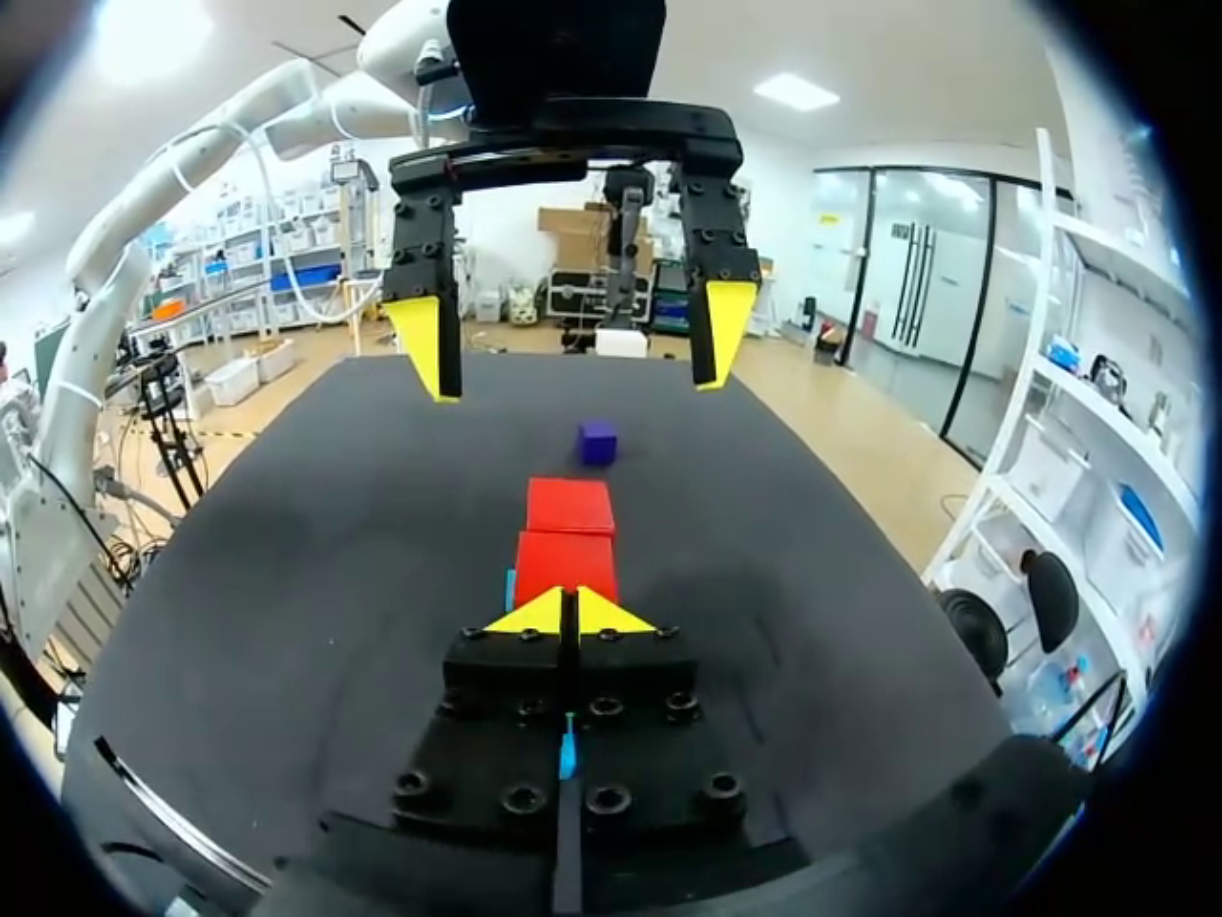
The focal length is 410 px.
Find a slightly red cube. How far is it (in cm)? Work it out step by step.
Location: (562, 505)
Endpoints: (527, 504), (610, 509)
Apparent size = sqrt((610 - 527)^2 + (509 - 504)^2) = 83 px
Actual size: about 3.0 cm
Depth = focal length * actual size / apparent size = 410 * 3.0 / 83 = 14.8 cm
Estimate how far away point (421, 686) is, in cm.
17.8
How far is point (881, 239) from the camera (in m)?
2.832
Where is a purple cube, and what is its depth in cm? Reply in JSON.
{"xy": [596, 434], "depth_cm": 37.3}
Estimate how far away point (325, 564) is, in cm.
24.1
